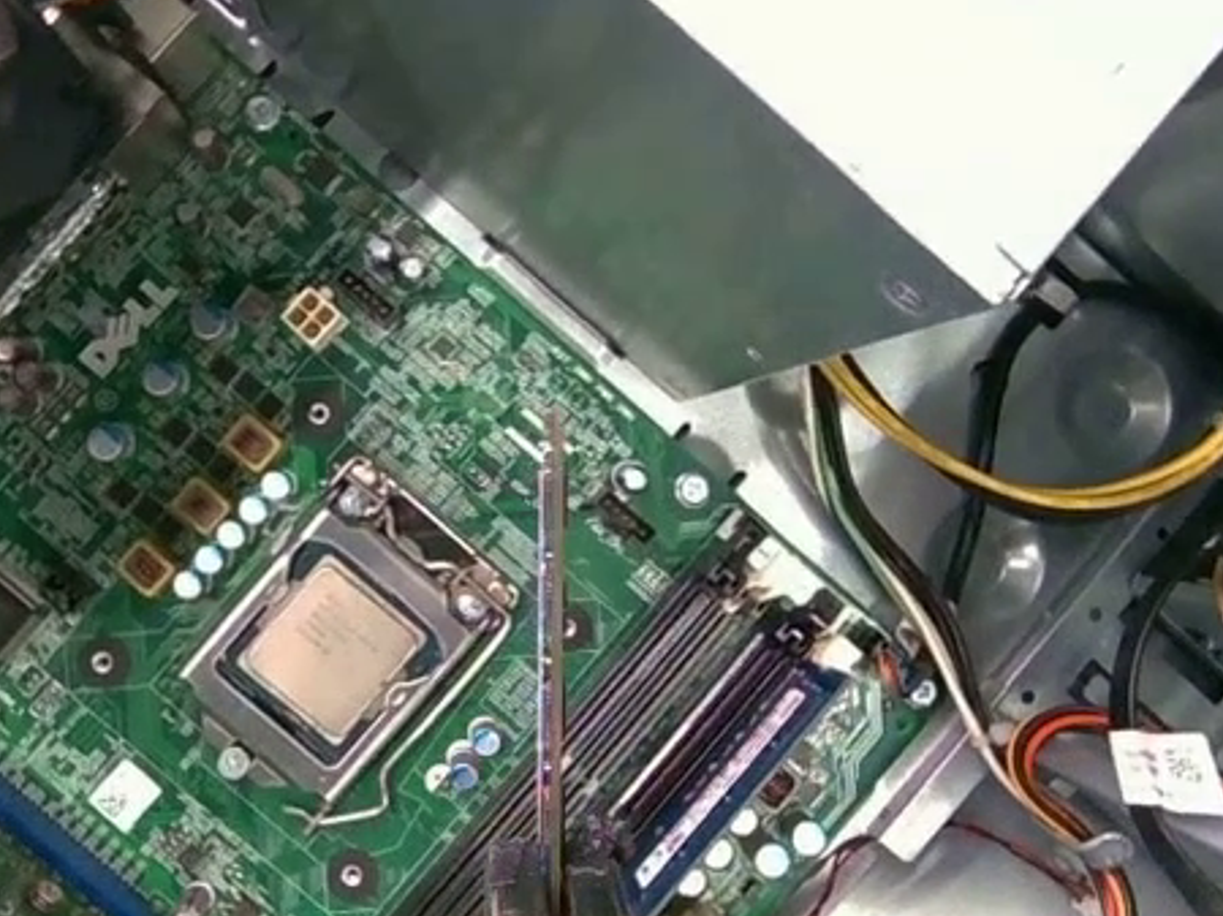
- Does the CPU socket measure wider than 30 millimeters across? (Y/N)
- Y
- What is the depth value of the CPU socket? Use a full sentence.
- The z-distance from the camera to the CPU socket is 242 millimeters.
